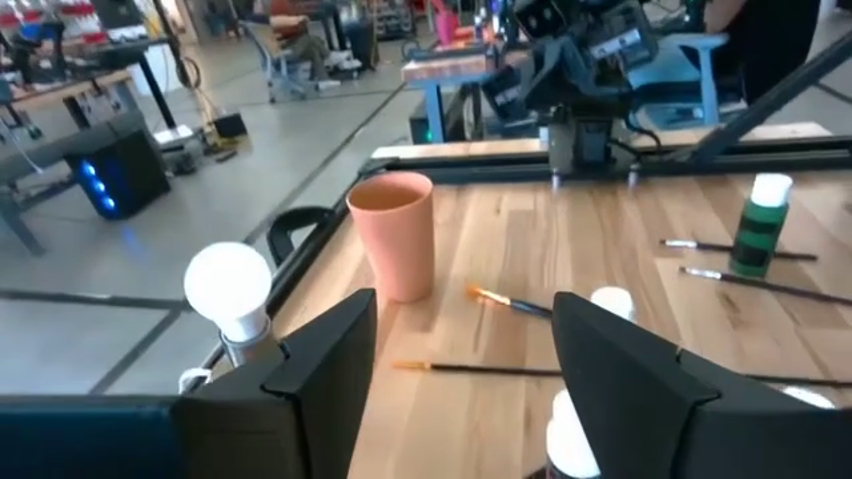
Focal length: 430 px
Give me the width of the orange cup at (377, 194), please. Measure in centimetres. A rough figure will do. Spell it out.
seven centimetres
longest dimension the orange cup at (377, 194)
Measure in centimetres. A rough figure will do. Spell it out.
fourteen centimetres
